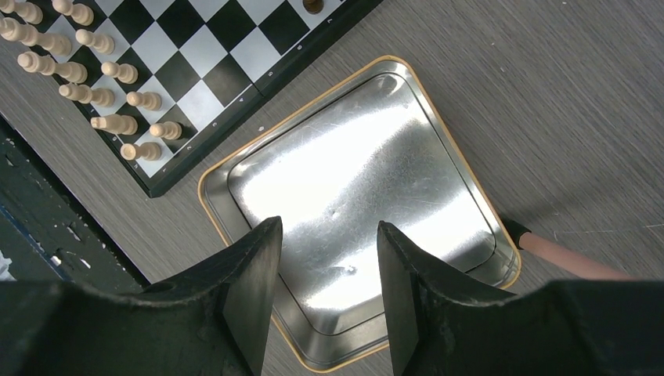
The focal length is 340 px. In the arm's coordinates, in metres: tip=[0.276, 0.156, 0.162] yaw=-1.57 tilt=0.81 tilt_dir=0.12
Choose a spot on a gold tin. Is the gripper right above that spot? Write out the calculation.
Gold tin: pixel (352, 164)
Spot straight below the gripper: (351, 194)
Gap right in the picture ≈ 0.001 m
Gap up in the picture ≈ 0.026 m
Picture right, in the arm's axes = (cos(yaw), sin(yaw)) = (cos(-1.57), sin(-1.57)) = (0.001, -1.000)
Picture up, in the arm's axes = (-sin(yaw), cos(yaw)) = (1.000, 0.001)
Move = gap right × picture right + gap up × picture up = 0.001 × (0.001, -1.000) + 0.026 × (1.000, 0.001) = (0.026, -0.001) m
Goal = tip + move = (0.276, 0.156) + (0.026, -0.001) = (0.302, 0.155) m
Distance to move = √(0.026² + (-0.001)²) = 0.026 m
Lined up (within 0.02 m)? 0.026 ≥ 0.02, so no
